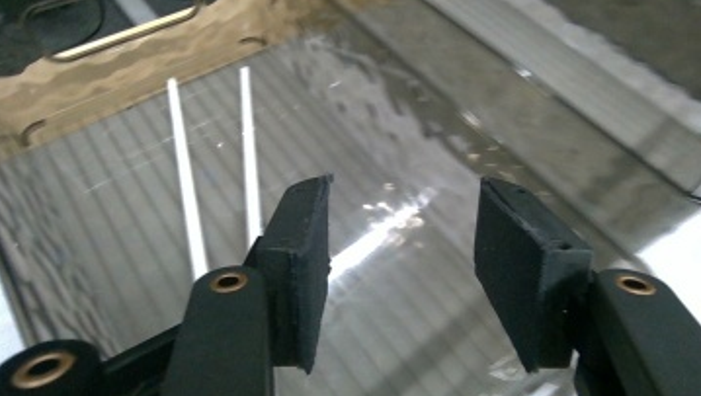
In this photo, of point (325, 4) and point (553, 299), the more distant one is point (325, 4).
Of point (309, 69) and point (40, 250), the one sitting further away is point (309, 69).
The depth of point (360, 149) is 24.2 centimetres.
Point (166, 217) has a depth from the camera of 21.5 centimetres.
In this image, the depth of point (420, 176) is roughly 21.5 centimetres.
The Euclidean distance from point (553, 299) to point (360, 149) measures 17.8 centimetres.
